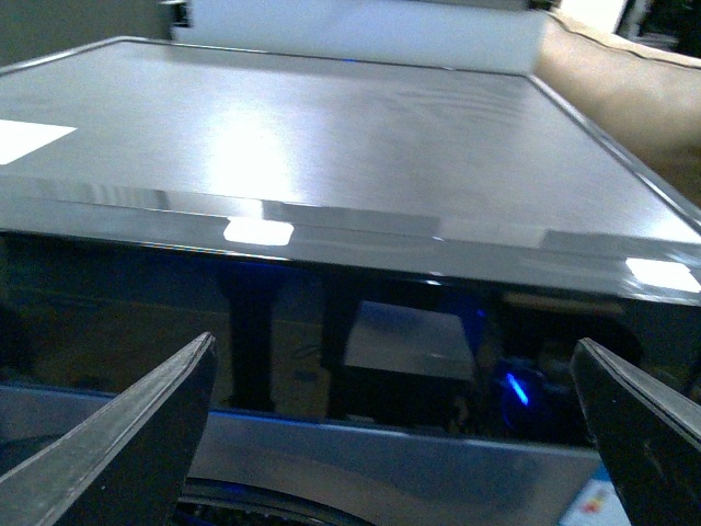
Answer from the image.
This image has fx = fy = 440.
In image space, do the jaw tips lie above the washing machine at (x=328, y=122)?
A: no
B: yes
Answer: A
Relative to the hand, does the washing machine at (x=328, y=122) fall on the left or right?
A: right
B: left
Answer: B
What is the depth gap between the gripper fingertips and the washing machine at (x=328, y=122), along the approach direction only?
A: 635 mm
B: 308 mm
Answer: B
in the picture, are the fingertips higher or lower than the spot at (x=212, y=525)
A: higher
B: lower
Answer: A
